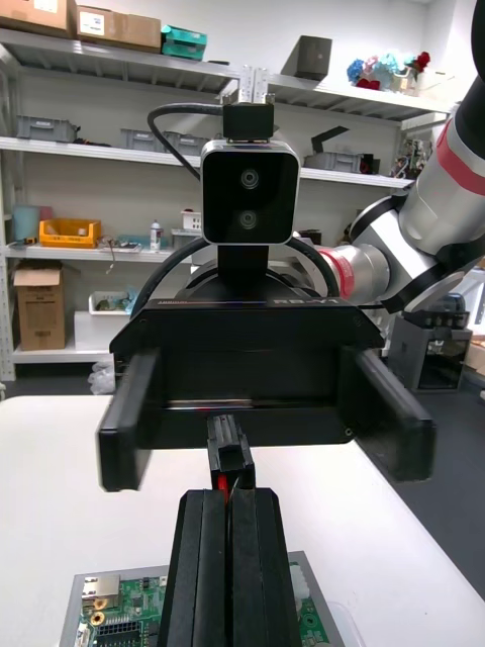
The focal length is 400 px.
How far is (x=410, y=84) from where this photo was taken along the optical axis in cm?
264.0

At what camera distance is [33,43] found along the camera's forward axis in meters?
2.08

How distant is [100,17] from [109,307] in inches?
64.29

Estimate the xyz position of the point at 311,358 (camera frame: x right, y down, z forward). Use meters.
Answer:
(0.030, 0.015, 0.162)

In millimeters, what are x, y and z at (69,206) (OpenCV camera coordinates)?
(-1170, -796, 2718)

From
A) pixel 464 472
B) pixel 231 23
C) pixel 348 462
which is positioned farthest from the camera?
pixel 231 23

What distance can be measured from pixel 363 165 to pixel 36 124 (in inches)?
82.88

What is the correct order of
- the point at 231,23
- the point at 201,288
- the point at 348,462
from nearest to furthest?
the point at 201,288, the point at 348,462, the point at 231,23

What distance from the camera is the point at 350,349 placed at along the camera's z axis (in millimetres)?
161

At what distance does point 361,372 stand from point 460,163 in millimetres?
271

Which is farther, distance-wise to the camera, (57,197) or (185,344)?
(57,197)

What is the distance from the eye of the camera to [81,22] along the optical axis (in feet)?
6.68

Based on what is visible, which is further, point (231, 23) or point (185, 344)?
point (231, 23)

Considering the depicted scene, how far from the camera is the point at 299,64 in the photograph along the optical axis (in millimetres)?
2265

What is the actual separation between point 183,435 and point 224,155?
0.11 metres

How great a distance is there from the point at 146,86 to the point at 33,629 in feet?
9.68

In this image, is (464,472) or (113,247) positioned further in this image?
(113,247)

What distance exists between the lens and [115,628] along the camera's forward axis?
10.51 inches

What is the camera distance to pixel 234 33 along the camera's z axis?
253.3 cm

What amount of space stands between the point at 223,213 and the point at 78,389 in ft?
8.28

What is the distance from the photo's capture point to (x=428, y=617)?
1.499 ft

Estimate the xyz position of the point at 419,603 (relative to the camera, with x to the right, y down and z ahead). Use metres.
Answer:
(0.218, 0.340, 0.473)

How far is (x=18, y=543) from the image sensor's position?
0.51 m
